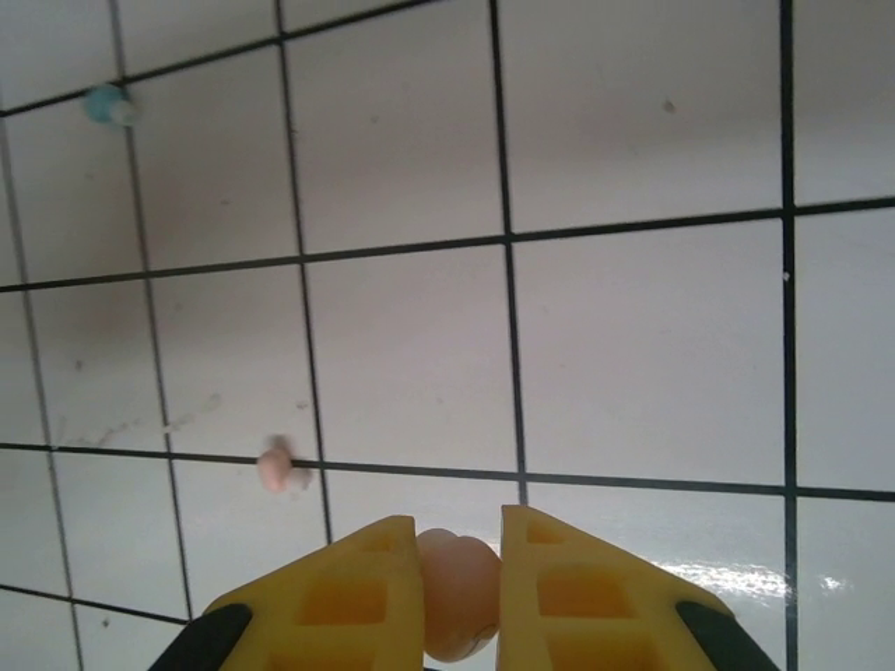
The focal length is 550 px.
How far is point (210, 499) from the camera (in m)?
0.298
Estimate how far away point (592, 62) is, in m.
0.205
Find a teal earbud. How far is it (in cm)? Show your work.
Pixel: (105, 102)
Edges: (83, 100), (134, 108)
Apparent size = sqrt((134 - 83)^2 + (108 - 100)^2) = 52 px
True size ≈ 2.6 cm
Depth = focal length * true size / apparent size = 550 * 2.6 / 52 = 27.5 cm
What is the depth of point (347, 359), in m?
0.258
